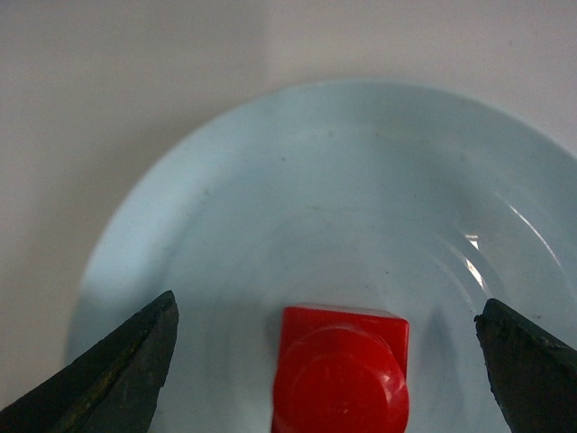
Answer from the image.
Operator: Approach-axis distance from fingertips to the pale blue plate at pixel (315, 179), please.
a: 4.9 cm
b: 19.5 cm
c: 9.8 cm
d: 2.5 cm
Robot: a
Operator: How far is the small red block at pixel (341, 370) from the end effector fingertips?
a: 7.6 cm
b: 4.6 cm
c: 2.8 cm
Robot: c
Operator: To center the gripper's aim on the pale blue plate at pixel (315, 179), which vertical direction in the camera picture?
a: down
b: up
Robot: b
